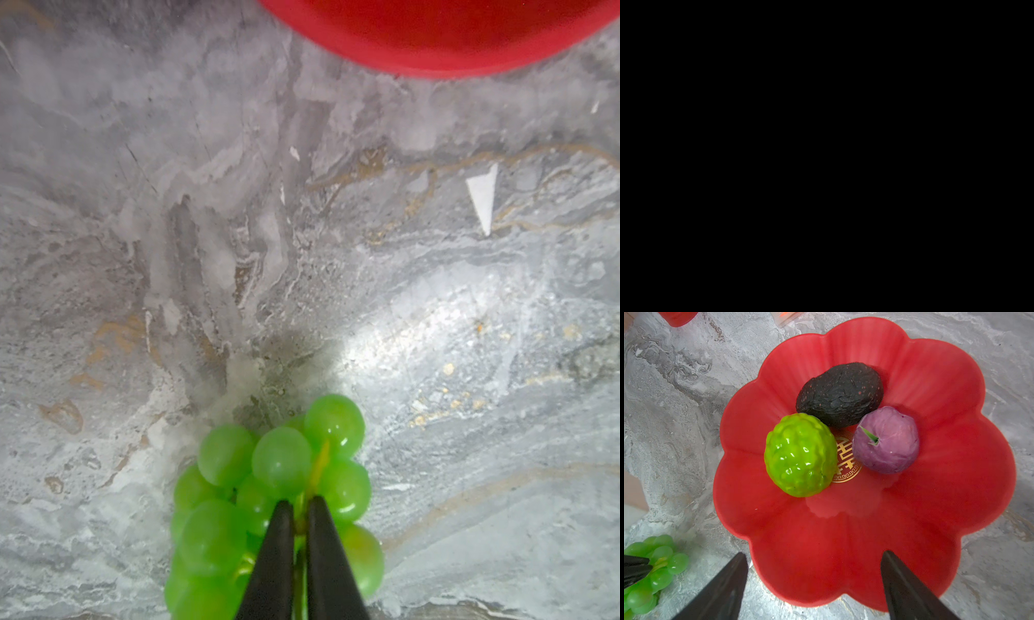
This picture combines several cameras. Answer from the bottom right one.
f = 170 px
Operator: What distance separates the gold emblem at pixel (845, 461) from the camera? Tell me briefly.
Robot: Depth: 20.2 centimetres.
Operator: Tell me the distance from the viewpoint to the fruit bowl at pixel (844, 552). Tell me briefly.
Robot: Roughly 15.6 centimetres.
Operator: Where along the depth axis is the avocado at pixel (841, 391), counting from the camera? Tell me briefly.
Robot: 16.6 centimetres.
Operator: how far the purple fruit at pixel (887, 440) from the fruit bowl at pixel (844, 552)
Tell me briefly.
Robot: Best guess: 9.8 centimetres.
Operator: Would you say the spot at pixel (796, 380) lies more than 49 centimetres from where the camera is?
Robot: no
